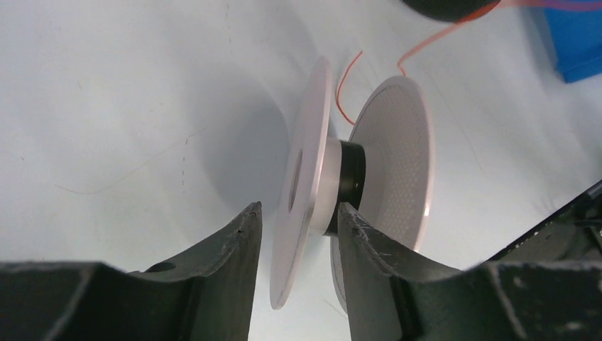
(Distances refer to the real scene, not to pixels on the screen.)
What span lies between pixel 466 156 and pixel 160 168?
371 mm

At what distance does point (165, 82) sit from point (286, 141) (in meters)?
0.15

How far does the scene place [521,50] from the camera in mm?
414

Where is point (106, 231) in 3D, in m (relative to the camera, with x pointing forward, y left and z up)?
(0.321, 0.209, -0.065)

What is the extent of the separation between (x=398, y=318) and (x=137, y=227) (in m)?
0.33

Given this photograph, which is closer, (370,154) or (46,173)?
(370,154)

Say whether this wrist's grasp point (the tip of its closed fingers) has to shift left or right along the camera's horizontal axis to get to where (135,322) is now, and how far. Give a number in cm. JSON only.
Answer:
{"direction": "left", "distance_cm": 2.3}

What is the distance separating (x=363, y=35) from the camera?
1.251 feet

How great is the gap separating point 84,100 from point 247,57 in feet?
0.60

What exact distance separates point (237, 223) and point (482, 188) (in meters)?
0.38

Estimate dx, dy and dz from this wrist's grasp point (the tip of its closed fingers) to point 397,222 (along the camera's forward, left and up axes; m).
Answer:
(0.037, -0.059, -0.013)

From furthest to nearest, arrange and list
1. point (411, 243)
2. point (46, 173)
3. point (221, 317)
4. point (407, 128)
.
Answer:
point (46, 173) → point (407, 128) → point (411, 243) → point (221, 317)

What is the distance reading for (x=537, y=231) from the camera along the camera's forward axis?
1.296 feet

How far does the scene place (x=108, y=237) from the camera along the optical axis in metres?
0.32

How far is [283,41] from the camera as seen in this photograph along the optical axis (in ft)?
1.20

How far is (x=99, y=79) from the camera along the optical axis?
0.33m

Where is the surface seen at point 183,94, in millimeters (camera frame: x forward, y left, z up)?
(343, 135, 86)

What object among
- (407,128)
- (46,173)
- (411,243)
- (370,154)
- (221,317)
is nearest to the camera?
(221,317)

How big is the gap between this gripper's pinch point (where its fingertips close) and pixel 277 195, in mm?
204

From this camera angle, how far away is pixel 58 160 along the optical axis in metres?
0.32

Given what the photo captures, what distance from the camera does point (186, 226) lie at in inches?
13.13

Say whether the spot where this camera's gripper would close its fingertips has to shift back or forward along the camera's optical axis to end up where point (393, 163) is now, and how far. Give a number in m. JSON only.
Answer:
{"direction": "forward", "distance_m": 0.060}

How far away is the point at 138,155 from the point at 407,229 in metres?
0.29

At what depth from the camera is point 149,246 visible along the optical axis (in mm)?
327

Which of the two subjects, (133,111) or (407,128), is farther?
(133,111)

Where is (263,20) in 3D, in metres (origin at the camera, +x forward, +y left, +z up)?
(0.364, 0.048, 0.180)
